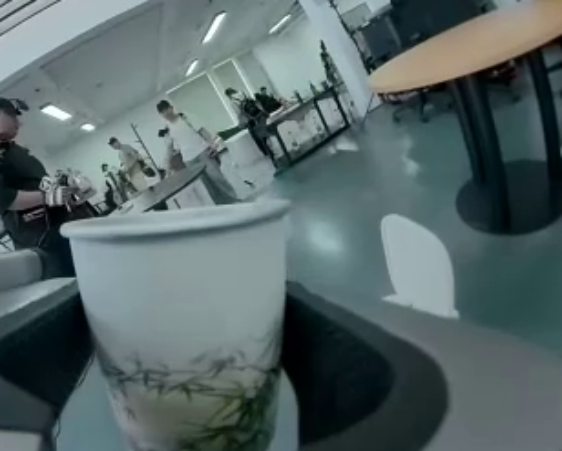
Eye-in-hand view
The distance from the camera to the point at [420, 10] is 2.05 m.
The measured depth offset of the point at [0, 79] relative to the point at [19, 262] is 1.29 m.
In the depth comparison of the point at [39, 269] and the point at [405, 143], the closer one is the point at [39, 269].
